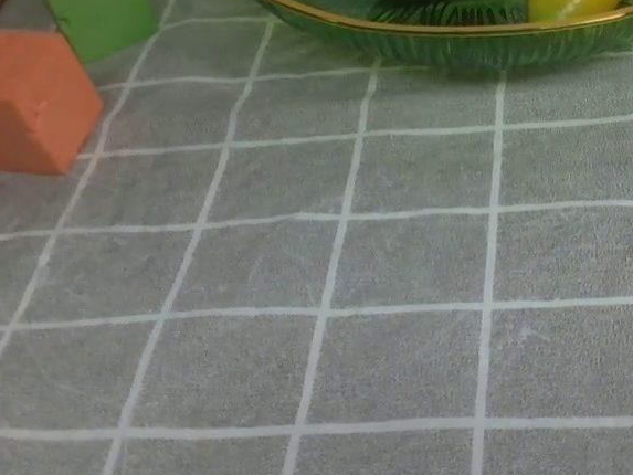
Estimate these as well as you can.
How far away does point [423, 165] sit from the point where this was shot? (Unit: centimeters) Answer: about 33.4cm
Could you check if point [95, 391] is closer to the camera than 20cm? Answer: nope
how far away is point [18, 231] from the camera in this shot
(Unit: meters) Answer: about 0.359m
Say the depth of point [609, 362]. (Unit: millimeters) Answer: about 261mm
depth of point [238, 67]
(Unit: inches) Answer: about 15.7in
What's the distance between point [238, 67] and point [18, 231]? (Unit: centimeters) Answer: about 10.2cm
